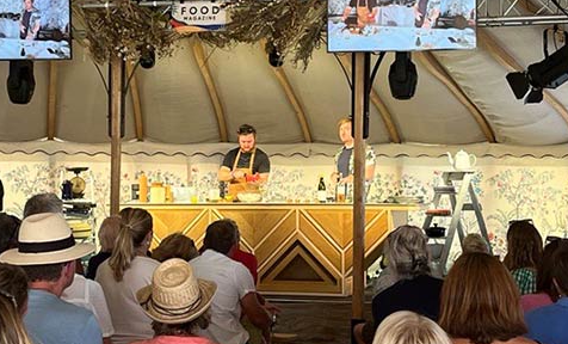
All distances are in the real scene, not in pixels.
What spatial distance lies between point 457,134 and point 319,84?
166 cm

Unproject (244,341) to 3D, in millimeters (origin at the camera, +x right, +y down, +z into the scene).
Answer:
(-200, 841, 5152)

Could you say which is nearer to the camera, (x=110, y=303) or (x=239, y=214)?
(x=110, y=303)

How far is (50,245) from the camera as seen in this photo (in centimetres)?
349

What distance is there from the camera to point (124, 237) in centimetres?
479

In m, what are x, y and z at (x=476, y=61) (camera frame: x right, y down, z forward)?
(1.87, -1.07, 10.03)

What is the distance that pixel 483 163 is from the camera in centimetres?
1154

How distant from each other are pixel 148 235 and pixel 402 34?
3.47m

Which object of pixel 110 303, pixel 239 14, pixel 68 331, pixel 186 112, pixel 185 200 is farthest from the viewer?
pixel 186 112

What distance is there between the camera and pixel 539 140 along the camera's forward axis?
11.3 m

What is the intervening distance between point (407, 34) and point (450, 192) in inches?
127

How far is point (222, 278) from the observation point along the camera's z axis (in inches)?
200

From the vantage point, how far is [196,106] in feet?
39.6

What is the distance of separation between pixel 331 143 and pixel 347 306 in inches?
128

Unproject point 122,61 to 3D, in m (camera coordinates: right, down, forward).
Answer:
(-1.47, -1.00, 9.27)

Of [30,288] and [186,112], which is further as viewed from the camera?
[186,112]

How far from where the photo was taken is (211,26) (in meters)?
8.69

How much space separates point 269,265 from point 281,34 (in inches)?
85.5

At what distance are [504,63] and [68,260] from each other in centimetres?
725

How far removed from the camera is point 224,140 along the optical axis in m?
12.3

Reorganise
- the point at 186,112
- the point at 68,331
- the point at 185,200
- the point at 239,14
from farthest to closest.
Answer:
the point at 186,112
the point at 185,200
the point at 239,14
the point at 68,331

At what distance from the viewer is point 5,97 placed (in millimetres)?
11817
